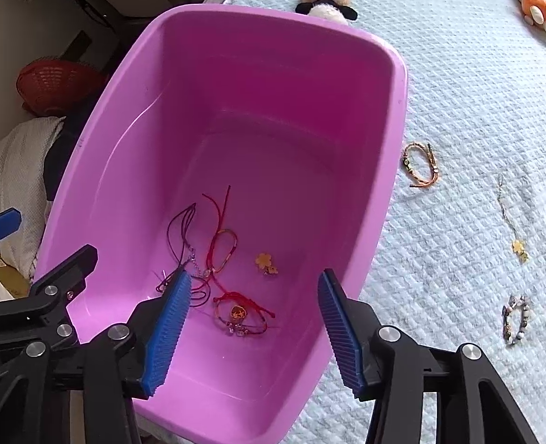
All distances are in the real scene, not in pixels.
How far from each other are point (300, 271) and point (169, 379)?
20.2 cm

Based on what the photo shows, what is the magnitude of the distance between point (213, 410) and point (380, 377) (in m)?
0.191

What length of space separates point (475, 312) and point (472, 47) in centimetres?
45.7

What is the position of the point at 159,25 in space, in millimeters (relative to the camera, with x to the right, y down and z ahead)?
(-111, -195, 225)

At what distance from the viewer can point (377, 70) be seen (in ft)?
0.697

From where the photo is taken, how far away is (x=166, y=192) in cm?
36.8

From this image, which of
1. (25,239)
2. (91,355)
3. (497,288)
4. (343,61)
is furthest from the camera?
(25,239)

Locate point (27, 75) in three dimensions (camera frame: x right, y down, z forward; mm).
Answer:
(-741, -440, 558)

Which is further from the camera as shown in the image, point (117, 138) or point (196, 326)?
point (196, 326)

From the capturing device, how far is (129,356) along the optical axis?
0.074 m

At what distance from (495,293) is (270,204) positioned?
35.8 centimetres

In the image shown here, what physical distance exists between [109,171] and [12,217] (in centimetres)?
11.9

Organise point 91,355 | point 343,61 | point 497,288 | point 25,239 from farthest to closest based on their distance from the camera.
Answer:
point 25,239 > point 497,288 > point 343,61 > point 91,355

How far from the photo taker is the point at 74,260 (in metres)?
0.132

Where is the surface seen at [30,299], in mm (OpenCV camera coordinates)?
(-110, 37, 96)

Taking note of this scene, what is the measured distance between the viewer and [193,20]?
230mm

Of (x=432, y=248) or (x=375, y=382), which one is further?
(x=432, y=248)

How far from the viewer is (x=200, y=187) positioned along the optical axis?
38.7cm

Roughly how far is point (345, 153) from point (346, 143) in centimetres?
1.2

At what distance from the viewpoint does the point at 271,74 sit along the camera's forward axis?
28.8 centimetres

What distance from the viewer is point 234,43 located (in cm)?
25.4

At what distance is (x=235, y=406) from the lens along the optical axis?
217 millimetres

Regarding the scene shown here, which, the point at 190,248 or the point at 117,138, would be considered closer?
the point at 117,138
